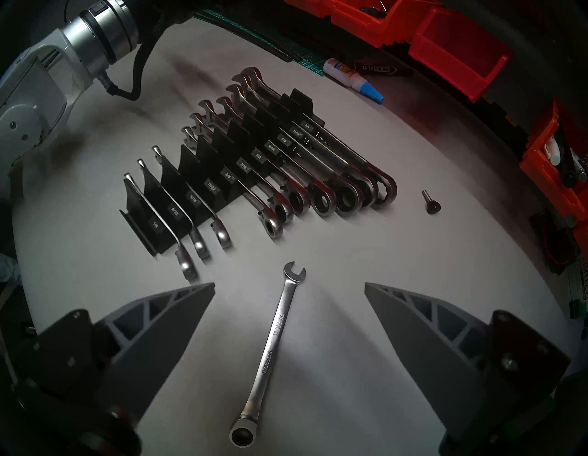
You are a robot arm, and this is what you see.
Let me check the distance from the small black pin at (431, 203) to the black rack at (171, 178). Answer in cm. Answer: roughly 26.8 centimetres
Tell me if the small black pin at (431, 203) is farther away than the slim chrome wrench at (274, 343). Reply YES or NO. Answer: YES
Give me the depth of the black rack at (171, 178). Answer in cm. Answer: The black rack at (171, 178) sits about 18.7 centimetres away.
Figure out the depth difference between pixel (381, 106) and the closer pixel (442, 65)
Answer in cm. Answer: by 11.6 centimetres
Need the closer of pixel (284, 185) and pixel (491, 212) to the camera. Answer: The nearer one is pixel (284, 185).
Does the camera see pixel (394, 57) from a shorter distance than pixel (224, 149)? Reply YES or NO. Answer: NO
How far from the camera would you say pixel (256, 185) is, in cm? Answer: It's 22.7 centimetres away.
Please estimate how far the slim chrome wrench at (274, 343) lies from pixel (491, 212). Answer in cm. Answer: About 32.1 centimetres.
